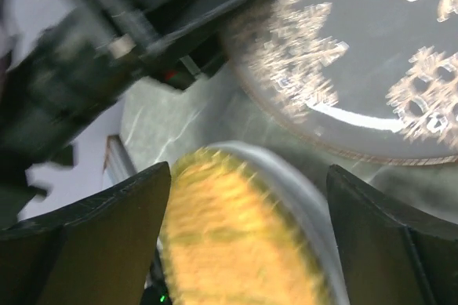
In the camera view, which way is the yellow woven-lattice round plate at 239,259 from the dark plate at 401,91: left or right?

left

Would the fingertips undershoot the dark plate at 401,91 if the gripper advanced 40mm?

nope

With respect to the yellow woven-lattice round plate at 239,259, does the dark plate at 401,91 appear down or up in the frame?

up

